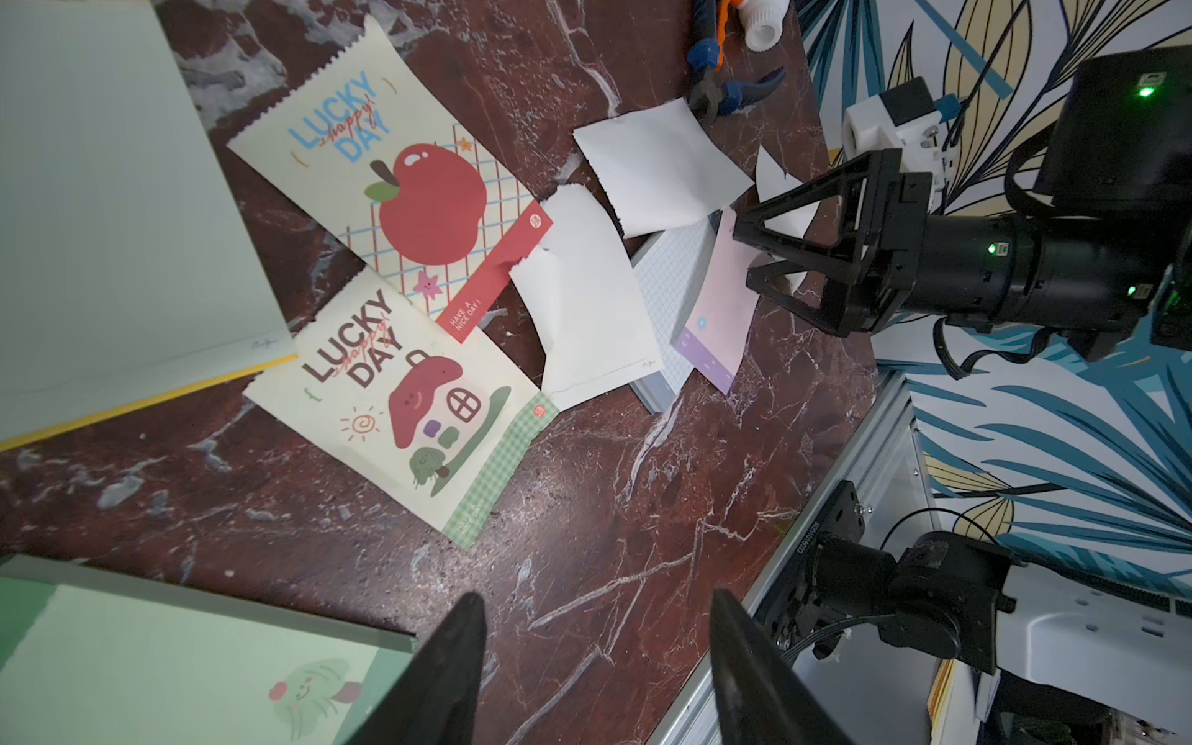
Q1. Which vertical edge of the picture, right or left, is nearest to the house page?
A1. left

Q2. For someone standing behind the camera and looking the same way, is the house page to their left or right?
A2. left

